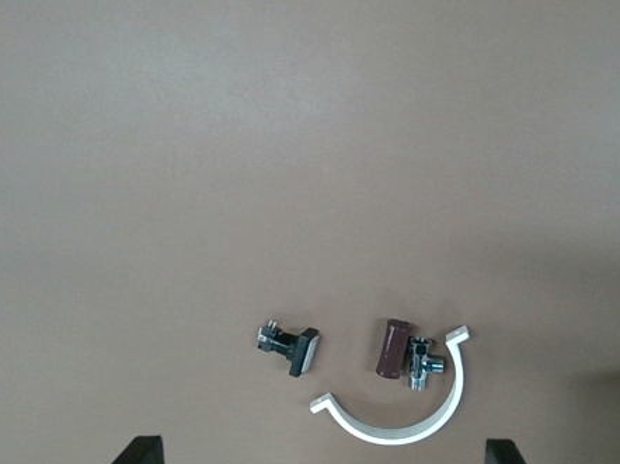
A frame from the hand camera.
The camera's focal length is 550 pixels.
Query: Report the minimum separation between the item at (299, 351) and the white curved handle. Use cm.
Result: About 3.9 centimetres.
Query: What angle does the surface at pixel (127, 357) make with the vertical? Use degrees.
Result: About 90 deg.
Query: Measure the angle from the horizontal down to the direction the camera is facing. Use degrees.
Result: About 78 deg.
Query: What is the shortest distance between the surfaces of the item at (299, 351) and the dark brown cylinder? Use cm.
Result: About 7.0 centimetres.
